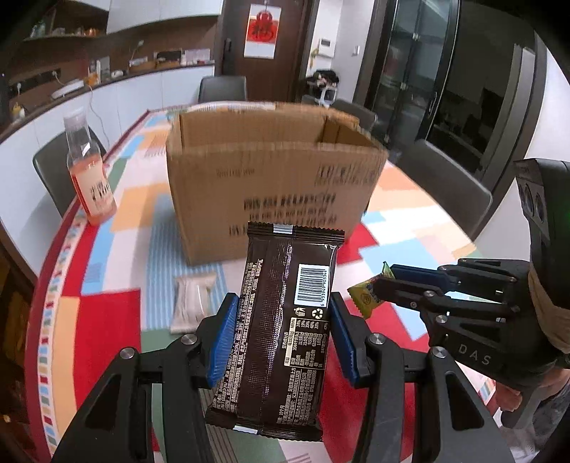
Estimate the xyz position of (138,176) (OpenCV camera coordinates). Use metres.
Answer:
(-0.312, -0.144, 0.385)

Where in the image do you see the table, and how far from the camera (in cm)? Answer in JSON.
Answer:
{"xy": [103, 313], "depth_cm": 18.4}

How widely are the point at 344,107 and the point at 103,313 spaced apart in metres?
1.123

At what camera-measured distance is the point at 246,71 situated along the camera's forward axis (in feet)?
5.931

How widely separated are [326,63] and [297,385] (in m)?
2.711

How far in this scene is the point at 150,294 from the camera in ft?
0.718

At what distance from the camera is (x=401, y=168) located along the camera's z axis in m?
0.674

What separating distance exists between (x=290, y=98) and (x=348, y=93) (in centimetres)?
74.6

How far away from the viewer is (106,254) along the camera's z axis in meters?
0.242

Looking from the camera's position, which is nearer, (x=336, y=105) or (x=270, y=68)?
(x=336, y=105)

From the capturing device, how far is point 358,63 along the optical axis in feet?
4.721

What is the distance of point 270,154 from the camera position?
176 millimetres

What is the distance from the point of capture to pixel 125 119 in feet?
4.401

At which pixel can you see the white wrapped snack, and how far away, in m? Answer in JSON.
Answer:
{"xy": [191, 303], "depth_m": 0.197}

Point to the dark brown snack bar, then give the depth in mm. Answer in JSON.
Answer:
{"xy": [281, 338], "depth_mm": 104}

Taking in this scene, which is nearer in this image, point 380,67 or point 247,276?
point 247,276

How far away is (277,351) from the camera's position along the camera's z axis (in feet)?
0.330

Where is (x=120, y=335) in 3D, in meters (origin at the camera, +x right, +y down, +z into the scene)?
(-0.176, 0.101, 0.174)

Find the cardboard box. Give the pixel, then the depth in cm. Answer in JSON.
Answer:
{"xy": [274, 178], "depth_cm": 19.7}

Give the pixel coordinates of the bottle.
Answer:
(91, 175)

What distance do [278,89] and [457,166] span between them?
88.95 inches

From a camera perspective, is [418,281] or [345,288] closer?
[418,281]
